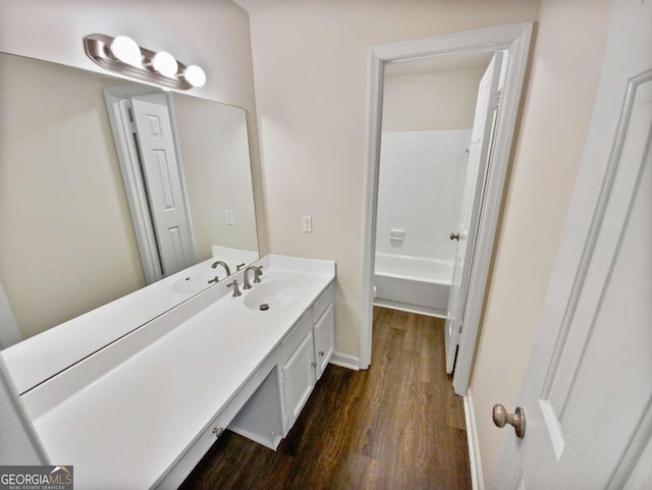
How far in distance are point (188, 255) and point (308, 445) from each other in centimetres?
124

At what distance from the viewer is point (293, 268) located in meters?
1.97

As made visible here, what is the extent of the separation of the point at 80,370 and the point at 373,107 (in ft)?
5.60

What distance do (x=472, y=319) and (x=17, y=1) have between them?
2237 mm

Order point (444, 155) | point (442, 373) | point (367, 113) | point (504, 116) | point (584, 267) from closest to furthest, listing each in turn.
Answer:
point (584, 267) < point (504, 116) < point (367, 113) < point (442, 373) < point (444, 155)

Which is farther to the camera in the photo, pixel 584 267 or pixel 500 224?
pixel 500 224

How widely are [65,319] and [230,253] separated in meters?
0.82

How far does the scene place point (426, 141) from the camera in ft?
9.48

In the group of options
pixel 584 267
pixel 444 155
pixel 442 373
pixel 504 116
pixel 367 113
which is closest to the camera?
pixel 584 267

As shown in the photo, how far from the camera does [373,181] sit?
1598 mm

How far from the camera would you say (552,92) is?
3.00 ft

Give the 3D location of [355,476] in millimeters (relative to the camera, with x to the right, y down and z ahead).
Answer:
(148, 1183, 1371)

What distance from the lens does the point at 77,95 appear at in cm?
89

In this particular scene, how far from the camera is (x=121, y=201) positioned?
103 centimetres

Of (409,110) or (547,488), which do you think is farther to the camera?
(409,110)

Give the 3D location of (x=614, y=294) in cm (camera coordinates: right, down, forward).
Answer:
(41, 7, 38)

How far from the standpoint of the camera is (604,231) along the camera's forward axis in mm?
419

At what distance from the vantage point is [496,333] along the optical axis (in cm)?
128

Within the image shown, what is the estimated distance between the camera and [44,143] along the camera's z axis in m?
0.82

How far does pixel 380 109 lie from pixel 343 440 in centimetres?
189

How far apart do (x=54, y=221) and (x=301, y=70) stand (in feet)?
4.52

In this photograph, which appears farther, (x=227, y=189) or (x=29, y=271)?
(x=227, y=189)

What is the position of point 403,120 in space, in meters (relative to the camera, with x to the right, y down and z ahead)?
(0.85, -1.35, 2.92)
